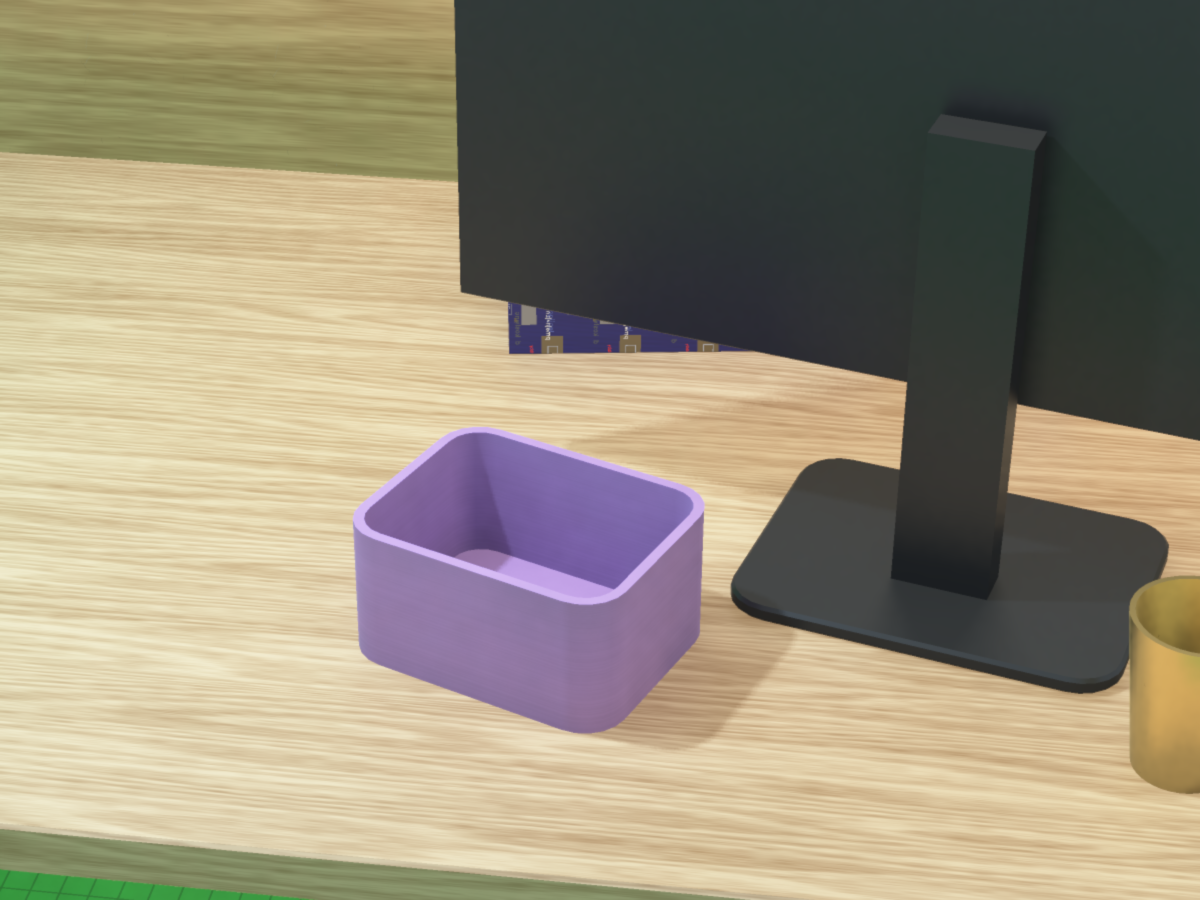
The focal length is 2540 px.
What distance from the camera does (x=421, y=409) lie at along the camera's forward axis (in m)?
1.589

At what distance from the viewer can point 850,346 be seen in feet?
4.541

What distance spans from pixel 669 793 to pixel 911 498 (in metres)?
0.230

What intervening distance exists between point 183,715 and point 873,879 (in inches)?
14.50

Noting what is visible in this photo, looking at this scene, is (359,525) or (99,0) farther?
(99,0)

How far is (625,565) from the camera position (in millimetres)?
1404

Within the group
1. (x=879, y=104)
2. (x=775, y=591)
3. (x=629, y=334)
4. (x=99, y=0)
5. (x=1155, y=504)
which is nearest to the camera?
(x=879, y=104)

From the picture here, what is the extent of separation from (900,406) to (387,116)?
1.937 feet

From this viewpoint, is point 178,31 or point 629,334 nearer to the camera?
point 629,334

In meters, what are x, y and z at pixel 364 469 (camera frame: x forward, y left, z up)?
(1.528, 0.142, -0.012)

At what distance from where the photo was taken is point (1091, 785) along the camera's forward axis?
1.277m

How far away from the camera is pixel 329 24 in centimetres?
197.1

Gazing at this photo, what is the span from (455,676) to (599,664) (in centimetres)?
8.8

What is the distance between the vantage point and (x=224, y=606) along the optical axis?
1.404 m

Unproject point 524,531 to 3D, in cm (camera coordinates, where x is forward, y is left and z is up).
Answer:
(143.0, 4.2, -4.6)

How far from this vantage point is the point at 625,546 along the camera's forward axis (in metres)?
1.397

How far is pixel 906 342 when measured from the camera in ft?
4.493
